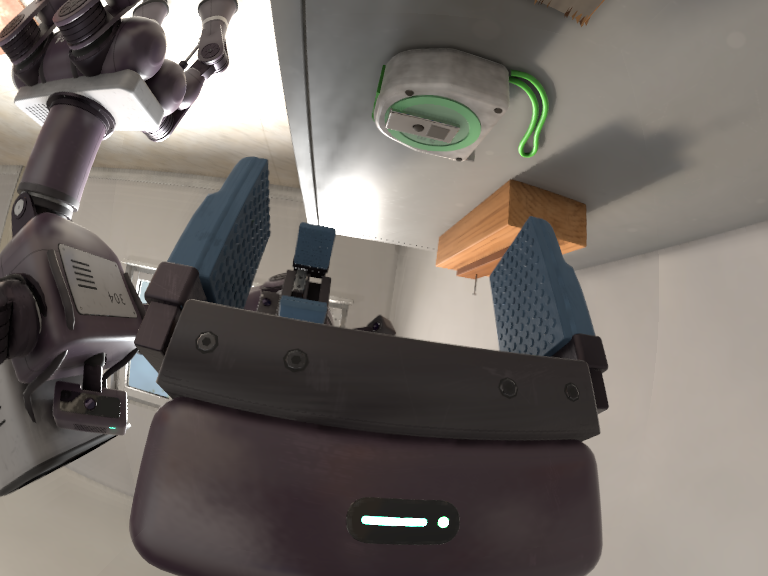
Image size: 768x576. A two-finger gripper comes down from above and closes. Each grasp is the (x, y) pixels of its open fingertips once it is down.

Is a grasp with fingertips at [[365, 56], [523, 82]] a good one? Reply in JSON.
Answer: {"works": true}

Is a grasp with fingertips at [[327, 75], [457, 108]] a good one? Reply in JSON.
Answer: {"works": false, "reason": "finger_hits_object"}

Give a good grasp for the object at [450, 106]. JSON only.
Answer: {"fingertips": [[368, 100], [513, 101]]}

